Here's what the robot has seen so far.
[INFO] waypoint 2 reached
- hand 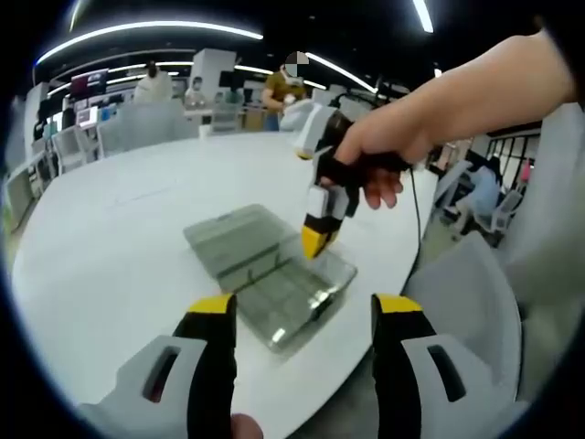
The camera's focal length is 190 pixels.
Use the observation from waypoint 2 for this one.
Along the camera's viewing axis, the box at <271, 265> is 29.2 cm out.
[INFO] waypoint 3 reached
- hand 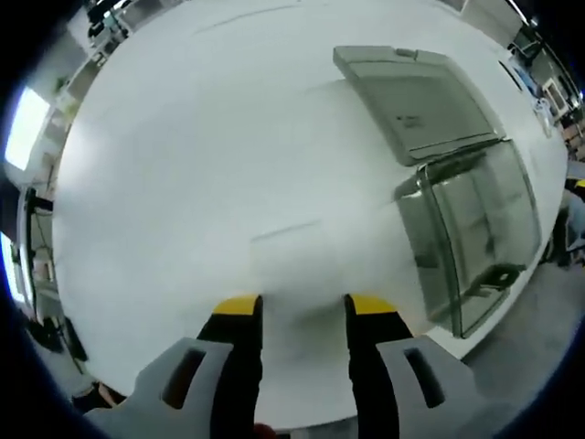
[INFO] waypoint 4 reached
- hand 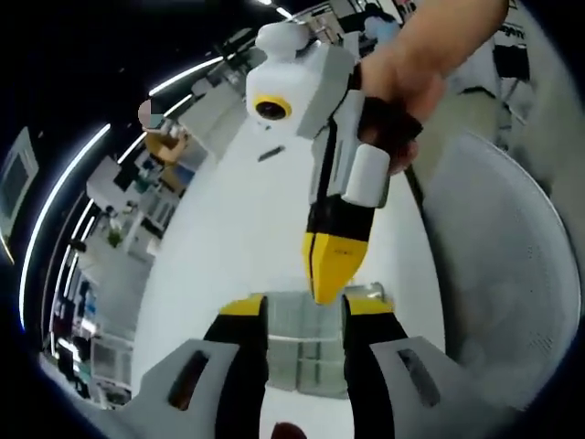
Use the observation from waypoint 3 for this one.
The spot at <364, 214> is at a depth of 13.3 cm.
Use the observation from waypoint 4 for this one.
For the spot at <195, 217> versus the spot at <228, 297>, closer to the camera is the spot at <228, 297>.
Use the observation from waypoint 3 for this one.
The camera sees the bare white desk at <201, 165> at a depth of 14.3 cm.
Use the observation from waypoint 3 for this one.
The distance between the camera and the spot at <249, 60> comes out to 16.6 cm.
